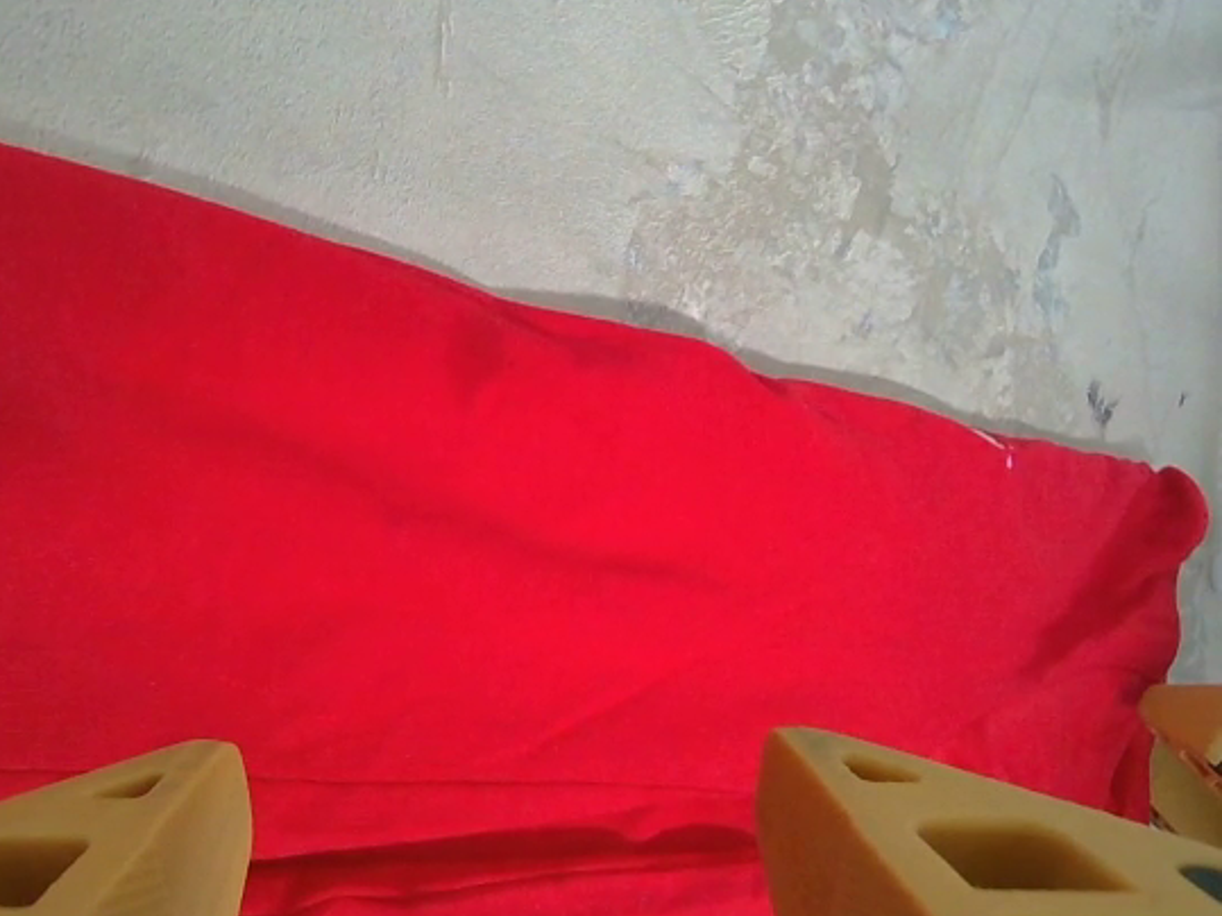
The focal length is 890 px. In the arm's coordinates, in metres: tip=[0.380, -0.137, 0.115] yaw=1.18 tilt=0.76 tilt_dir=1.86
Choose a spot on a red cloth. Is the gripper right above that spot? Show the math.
Red cloth: at (146, 468)
Where the gripper would land: (218, 630)
Offset right in the picture: about -0.013 m
Offset up in the picture: about 0.031 m
Picture right, in the arm's axes = (cos(yaw), sin(yaw)) = (cos(1.18), sin(1.18)) = (0.381, 0.925)
Picture up, in the arm's axes = (-sin(yaw), cos(yaw)) = (-0.925, 0.381)
Move = offset right * picture right + offset up * picture up = -0.013 * (0.381, 0.925) + 0.031 * (-0.925, 0.381) = (-0.034, 0.000) m
Goal = tip + move = (0.380, -0.137) + (-0.034, 0.000) = (0.346, -0.137) m
Length of the move = sqrt((-0.034)^2 + 0.000^2) = 0.034 m
Lined up (within 0.02 m)? 0.034 >= 0.02, so no
